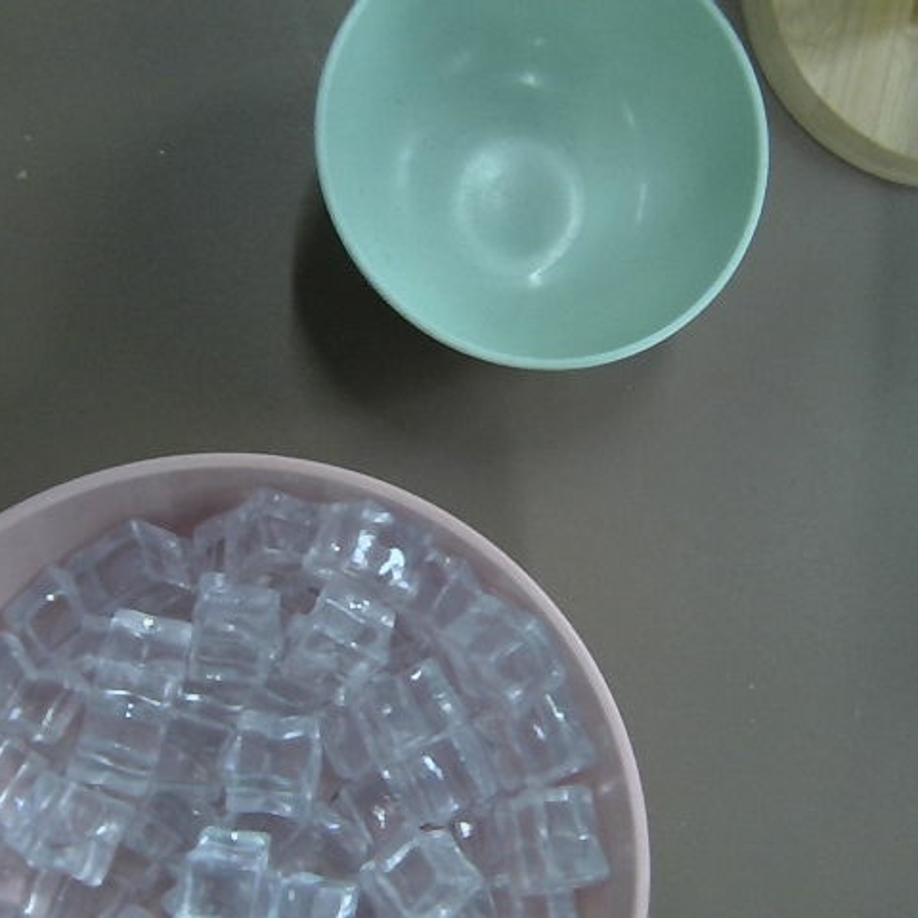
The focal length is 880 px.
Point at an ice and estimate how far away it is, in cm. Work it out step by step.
Location: (274, 756)
Endpoints: (222, 760), (320, 767)
Size in the image = √((320 - 222)² + (767 - 760)²) = 98 px
Physical size ≈ 2.7 cm
Depth = focal length · physical size / size in the image = 880 · 2.7 / 98 = 24.2 cm
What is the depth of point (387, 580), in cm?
22.4
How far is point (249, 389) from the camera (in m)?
0.30
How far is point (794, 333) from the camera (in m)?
0.32
